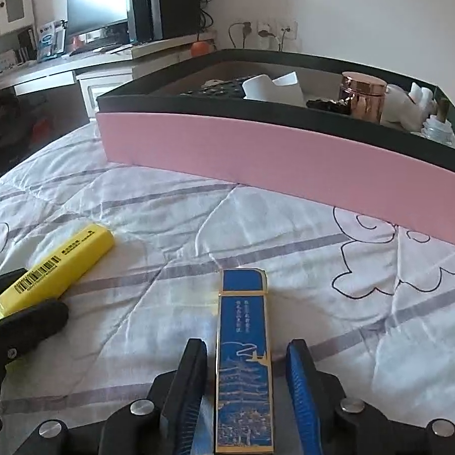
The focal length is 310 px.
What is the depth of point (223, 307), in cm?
12.0
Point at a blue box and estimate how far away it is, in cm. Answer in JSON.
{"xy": [244, 395], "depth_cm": 9.6}
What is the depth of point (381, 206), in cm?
17.2
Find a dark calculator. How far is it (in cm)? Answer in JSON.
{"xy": [220, 86], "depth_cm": 25.4}
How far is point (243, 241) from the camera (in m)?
0.164
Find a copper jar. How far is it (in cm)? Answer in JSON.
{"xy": [362, 90], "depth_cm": 23.2}
